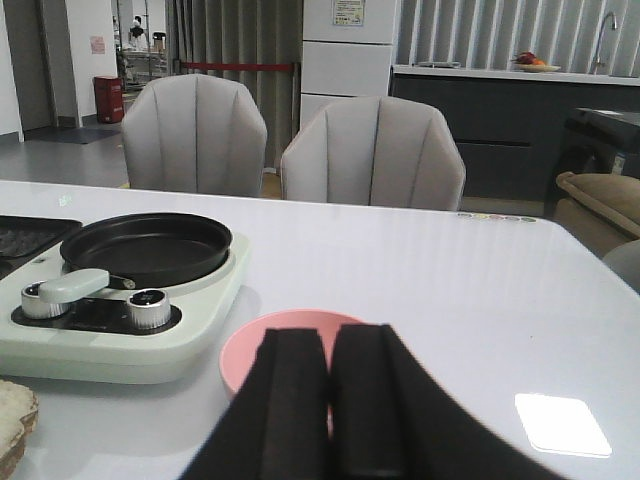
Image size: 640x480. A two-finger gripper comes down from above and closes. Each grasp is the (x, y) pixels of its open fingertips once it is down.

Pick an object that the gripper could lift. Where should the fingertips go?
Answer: [[108, 308], [193, 316]]

